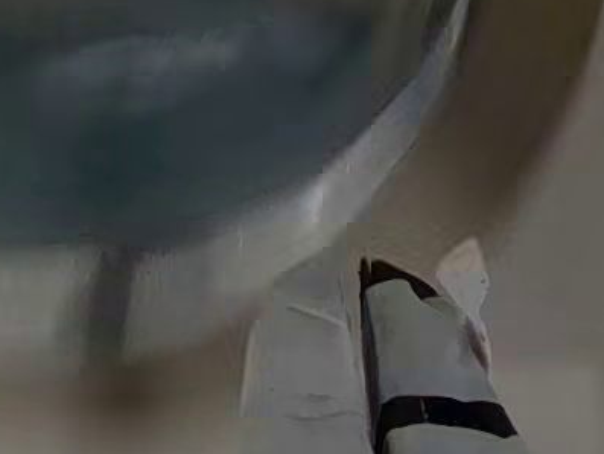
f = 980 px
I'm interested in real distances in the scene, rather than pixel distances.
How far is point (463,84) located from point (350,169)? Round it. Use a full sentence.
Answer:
Measured in 3D, the distance from point (463,84) to point (350,169) is 0.04 m.
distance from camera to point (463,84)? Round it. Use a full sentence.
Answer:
Relative to the camera, point (463,84) sits at a depth of 0.28 m.
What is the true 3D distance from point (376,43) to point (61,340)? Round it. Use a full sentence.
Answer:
The segment joining point (376,43) and point (61,340) has a length of 0.12 m.
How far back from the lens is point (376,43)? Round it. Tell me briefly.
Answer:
Point (376,43) sits 0.28 m from the camera.
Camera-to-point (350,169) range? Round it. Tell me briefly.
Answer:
Point (350,169) appears at a camera distance of 0.28 m.
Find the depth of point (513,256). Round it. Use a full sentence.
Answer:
Relative to the camera, point (513,256) sits at a depth of 0.28 m.
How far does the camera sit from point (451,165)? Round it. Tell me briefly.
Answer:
Point (451,165) has a depth from the camera of 0.28 m.
